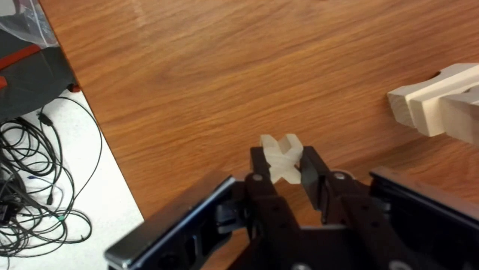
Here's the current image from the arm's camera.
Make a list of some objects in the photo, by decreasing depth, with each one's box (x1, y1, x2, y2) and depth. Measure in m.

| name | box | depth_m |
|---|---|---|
| black cable | [0, 97, 103, 268] | 1.051 |
| light wooden block | [388, 63, 479, 128] | 0.220 |
| light wooden block | [410, 72, 479, 136] | 0.198 |
| light wooden block | [440, 86, 479, 146] | 0.179 |

